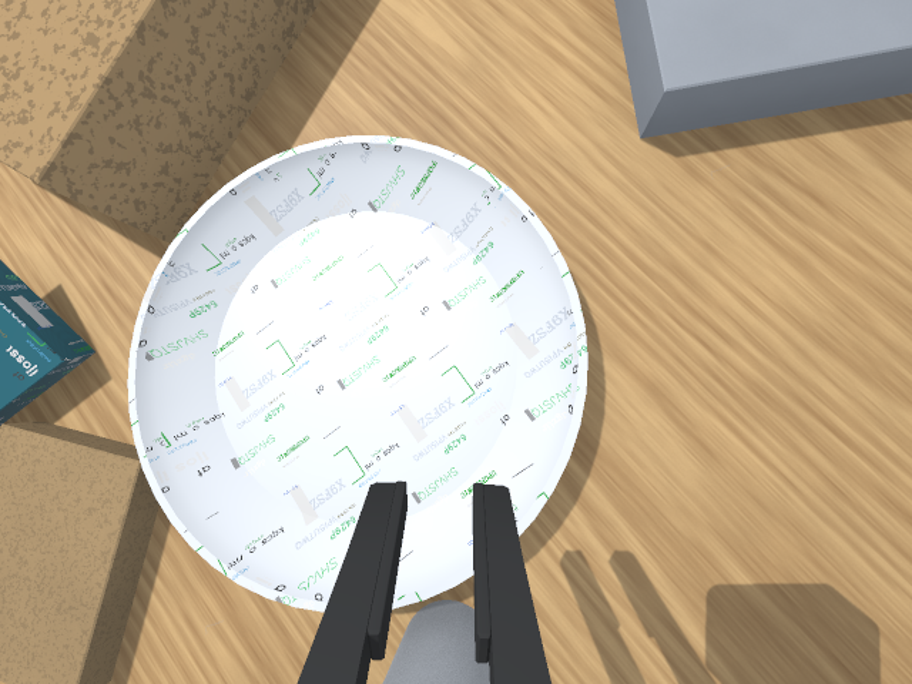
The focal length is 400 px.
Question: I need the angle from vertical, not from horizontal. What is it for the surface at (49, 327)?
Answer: 0°

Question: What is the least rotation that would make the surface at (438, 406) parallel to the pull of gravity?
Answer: 90°

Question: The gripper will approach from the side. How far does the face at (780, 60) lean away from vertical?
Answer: 89°

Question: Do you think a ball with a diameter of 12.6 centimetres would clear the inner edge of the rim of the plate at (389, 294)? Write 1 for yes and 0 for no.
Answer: 1

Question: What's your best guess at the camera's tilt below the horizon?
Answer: 80°

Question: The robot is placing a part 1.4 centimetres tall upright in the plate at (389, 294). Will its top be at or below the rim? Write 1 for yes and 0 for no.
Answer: 1

